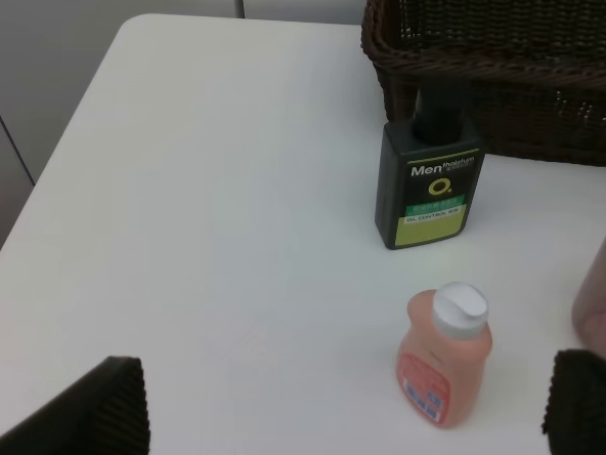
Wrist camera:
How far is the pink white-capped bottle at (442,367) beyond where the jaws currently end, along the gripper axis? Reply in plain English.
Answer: The pink white-capped bottle at (442,367) lies ahead of the gripper tips, along the gripper axis, by 8.6 in.
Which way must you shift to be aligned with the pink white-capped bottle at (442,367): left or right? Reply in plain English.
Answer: Relative to the end effector, the pink white-capped bottle at (442,367) falls on the right.
